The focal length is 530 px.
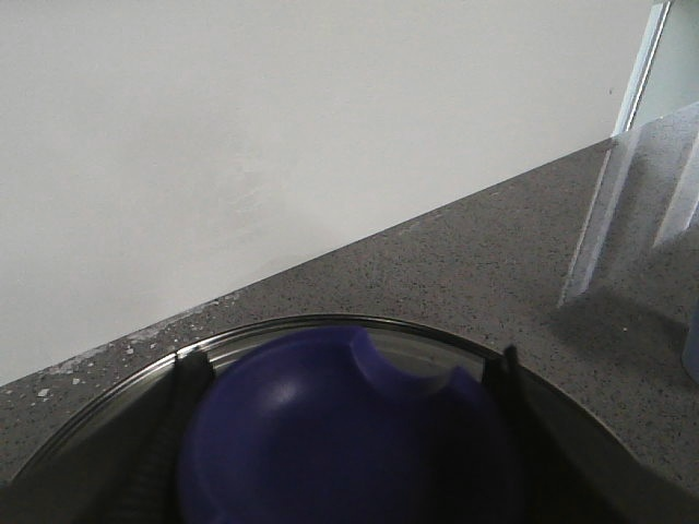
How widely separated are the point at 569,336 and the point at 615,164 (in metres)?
0.293

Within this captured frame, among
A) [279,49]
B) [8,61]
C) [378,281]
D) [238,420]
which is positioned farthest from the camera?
[378,281]

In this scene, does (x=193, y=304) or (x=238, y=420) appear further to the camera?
(x=193, y=304)

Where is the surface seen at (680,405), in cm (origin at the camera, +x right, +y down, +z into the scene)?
(21.1, 10.7, 34.4)

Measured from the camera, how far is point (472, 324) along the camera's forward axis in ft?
1.326

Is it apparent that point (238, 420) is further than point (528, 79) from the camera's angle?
No

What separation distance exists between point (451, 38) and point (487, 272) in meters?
0.195

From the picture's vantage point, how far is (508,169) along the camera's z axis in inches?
22.77

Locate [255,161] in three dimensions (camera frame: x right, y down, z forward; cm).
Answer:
(-6.9, -5.5, 38.5)

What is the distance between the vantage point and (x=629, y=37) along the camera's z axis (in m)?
0.584

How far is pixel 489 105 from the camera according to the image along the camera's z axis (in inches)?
19.94

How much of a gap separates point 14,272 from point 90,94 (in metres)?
0.118

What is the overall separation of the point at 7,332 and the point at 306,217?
0.220 meters

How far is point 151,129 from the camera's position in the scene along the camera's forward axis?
0.330 metres

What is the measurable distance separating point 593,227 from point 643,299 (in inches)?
3.96

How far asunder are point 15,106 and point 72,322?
150mm

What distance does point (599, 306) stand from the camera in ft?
1.384

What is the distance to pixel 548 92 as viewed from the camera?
550mm

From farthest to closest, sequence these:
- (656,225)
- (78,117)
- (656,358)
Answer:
(656,225), (656,358), (78,117)

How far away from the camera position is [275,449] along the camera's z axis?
89mm

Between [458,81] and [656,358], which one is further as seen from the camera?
[458,81]

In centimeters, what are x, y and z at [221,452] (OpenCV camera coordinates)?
(-2.0, 3.4, 8.4)

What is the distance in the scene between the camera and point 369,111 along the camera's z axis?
1.394 feet
